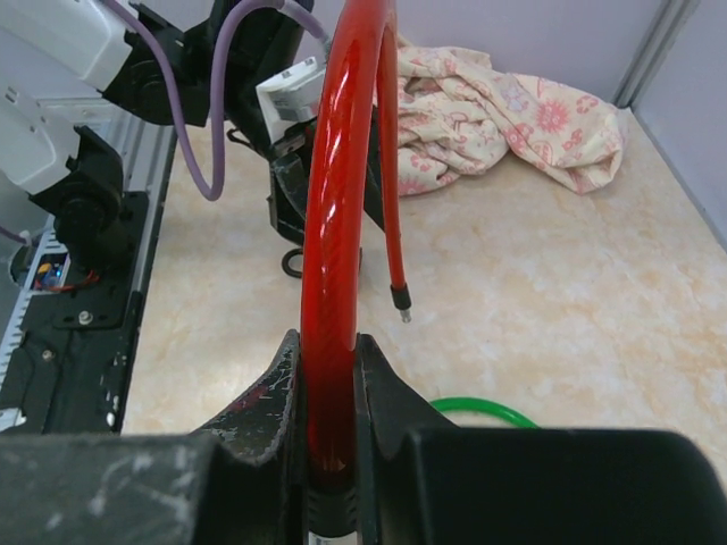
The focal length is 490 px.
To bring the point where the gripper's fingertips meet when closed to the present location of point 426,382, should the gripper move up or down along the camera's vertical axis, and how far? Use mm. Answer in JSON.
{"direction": "down", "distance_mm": 89}

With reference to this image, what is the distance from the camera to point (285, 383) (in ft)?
0.33

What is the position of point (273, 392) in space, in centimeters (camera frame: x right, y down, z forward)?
(-1.8, 2.3, 9.6)

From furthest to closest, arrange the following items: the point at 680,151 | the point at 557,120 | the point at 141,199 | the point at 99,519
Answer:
1. the point at 680,151
2. the point at 557,120
3. the point at 141,199
4. the point at 99,519

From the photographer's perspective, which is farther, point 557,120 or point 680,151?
point 680,151

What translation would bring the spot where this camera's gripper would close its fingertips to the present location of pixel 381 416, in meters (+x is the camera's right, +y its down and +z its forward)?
(0.010, 0.003, -0.065)

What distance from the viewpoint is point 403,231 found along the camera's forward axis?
2.017 ft

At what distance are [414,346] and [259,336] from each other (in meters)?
0.16

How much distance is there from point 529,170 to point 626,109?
9.88 inches

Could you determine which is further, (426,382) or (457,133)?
(457,133)

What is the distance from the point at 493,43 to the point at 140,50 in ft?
1.80

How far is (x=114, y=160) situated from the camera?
0.49 m

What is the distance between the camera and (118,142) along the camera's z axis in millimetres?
682

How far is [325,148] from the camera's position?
105 mm

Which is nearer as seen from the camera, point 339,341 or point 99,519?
point 99,519

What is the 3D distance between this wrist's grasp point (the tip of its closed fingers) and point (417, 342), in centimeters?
38.3

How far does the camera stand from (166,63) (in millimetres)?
370

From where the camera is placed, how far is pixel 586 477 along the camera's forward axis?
3.3 centimetres

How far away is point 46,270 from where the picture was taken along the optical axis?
0.54 metres

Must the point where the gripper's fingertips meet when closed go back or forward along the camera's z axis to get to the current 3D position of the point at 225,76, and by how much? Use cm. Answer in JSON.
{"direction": "forward", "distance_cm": 24.9}

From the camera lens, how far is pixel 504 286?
571 mm

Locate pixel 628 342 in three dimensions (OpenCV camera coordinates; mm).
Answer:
(288, 76, 536)

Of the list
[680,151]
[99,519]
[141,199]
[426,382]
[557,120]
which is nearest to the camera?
[99,519]

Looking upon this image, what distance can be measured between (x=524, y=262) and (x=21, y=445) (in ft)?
1.98

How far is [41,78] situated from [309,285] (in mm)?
804

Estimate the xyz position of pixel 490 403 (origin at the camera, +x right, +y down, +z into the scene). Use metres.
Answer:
(0.122, 0.127, 0.476)

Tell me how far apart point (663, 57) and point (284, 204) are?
675mm
